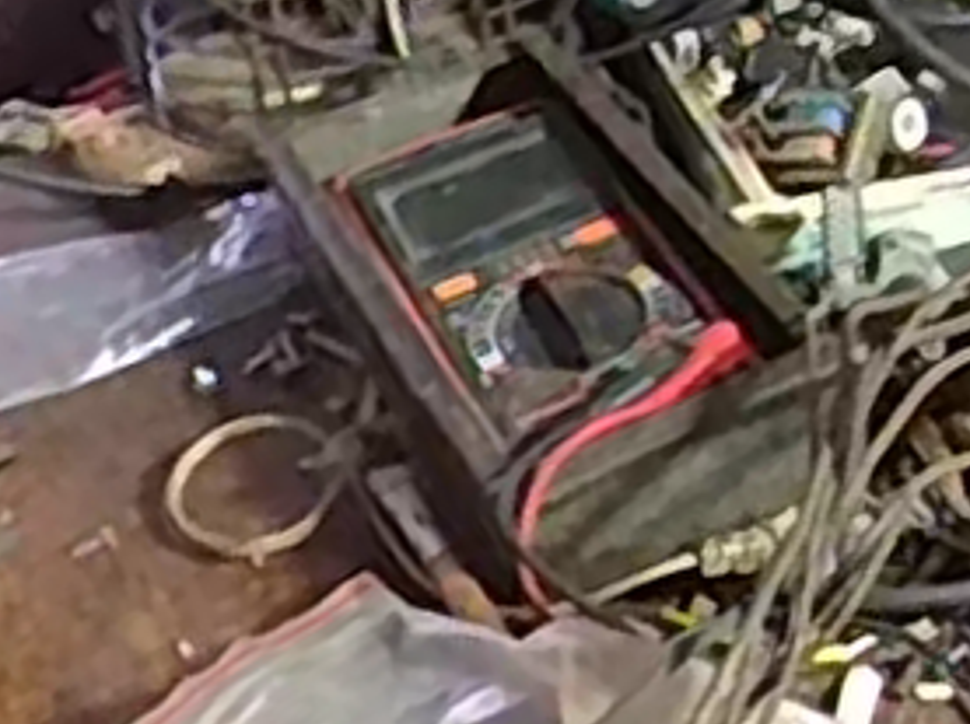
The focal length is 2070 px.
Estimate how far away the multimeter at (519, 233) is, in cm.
63.6
